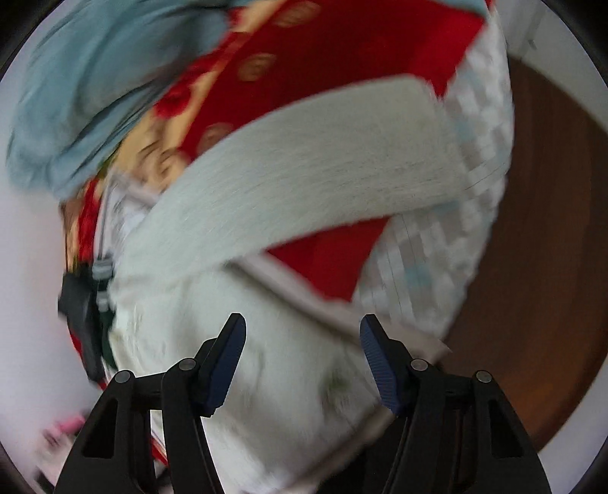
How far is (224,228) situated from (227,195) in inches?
1.87

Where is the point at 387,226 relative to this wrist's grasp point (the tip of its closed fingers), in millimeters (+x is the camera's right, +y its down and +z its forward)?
(90, -69, 111)

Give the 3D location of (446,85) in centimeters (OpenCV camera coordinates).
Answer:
(18.2, -21.9, 19.5)

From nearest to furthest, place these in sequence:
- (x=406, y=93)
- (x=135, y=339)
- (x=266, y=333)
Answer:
(x=406, y=93), (x=266, y=333), (x=135, y=339)

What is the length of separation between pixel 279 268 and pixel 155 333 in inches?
14.55

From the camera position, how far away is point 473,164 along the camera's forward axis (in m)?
0.20

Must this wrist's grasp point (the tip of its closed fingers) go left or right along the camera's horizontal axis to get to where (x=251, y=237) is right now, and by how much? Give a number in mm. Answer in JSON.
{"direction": "left", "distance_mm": 68}

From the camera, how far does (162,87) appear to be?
0.35 m

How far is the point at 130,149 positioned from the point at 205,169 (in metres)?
0.38

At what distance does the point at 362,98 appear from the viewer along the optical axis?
0.21m

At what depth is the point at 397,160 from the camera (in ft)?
0.69

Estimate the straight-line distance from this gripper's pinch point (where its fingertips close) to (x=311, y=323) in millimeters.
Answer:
157

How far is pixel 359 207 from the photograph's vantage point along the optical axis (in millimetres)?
237

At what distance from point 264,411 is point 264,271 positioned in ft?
0.77

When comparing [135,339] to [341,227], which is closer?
[341,227]

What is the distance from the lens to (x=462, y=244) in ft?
0.74

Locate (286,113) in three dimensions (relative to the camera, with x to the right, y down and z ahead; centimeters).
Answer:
(-2.2, -18.2, 25.7)

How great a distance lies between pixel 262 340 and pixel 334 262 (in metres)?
0.15

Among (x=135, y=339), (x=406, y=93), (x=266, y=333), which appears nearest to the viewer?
(x=406, y=93)

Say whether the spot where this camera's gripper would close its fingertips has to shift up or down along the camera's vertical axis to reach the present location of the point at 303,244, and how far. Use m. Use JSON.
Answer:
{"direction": "up", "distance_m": 0.051}

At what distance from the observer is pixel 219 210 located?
311 millimetres

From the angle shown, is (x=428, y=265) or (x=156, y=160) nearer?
(x=428, y=265)

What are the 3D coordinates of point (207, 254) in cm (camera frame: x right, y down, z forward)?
(-14.3, -0.3, 32.7)

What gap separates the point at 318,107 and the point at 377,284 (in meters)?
0.22

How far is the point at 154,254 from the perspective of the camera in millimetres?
384

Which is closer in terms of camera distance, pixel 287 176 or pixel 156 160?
pixel 287 176

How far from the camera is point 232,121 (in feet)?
1.03
